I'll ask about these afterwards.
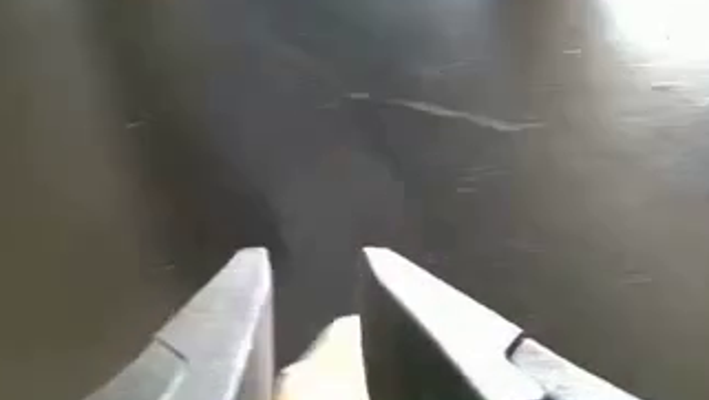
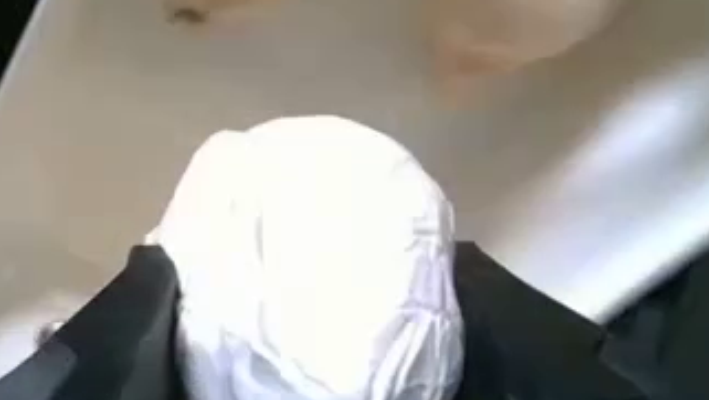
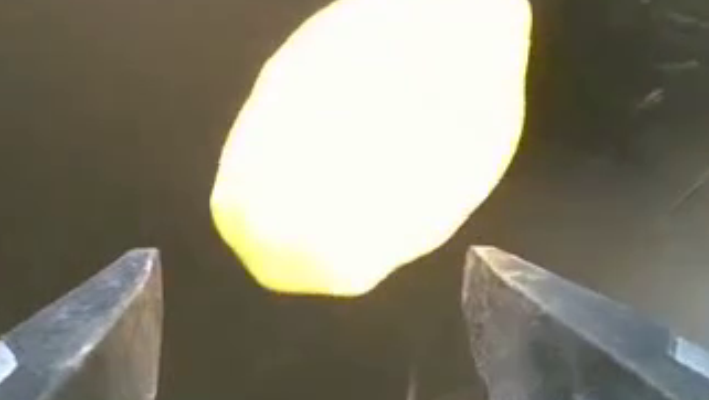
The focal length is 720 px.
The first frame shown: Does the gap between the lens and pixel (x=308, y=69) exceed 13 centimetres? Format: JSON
{"estimate": true}
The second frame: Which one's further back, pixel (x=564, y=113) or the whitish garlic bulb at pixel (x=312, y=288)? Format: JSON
{"estimate": "pixel (x=564, y=113)"}
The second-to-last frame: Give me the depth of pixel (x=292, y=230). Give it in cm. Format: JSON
{"estimate_cm": 9.1}
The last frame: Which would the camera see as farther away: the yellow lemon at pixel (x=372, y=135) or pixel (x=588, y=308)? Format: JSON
{"estimate": "yellow lemon at pixel (x=372, y=135)"}
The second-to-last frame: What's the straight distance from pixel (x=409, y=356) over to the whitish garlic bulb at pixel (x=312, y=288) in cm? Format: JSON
{"estimate_cm": 1.4}
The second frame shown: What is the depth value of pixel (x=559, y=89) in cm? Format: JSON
{"estimate_cm": 18.5}
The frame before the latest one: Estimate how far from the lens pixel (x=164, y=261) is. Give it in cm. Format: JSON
{"estimate_cm": 9.5}
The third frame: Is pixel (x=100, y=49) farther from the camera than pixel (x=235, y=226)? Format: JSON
{"estimate": true}
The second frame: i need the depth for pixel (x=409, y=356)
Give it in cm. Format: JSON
{"estimate_cm": 8.7}
